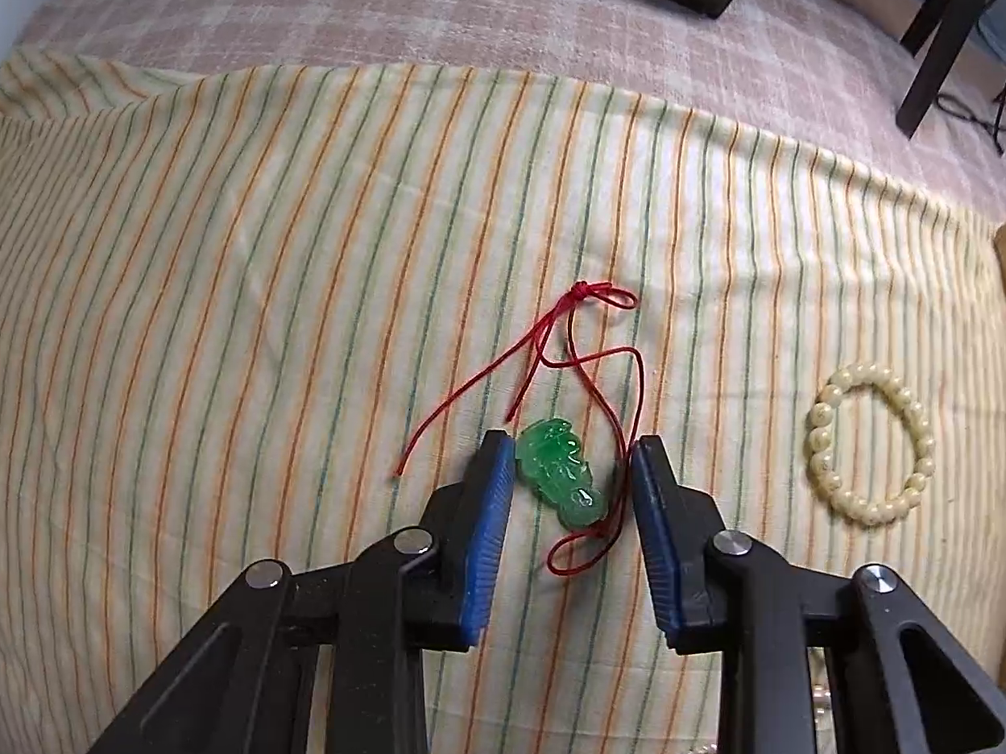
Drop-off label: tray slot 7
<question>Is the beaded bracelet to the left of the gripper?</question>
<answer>No</answer>
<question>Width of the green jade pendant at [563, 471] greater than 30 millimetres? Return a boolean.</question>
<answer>false</answer>
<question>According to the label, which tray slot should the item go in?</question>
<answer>The item should go in tray slot 7.</answer>
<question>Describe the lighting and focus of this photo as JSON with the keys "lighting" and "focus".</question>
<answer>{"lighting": "moderate indoor light", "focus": "mostly clear"}</answer>
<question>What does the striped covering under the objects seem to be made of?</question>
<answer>Woven fabric</answer>
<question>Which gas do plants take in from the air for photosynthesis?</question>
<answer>Carbon dioxide</answer>
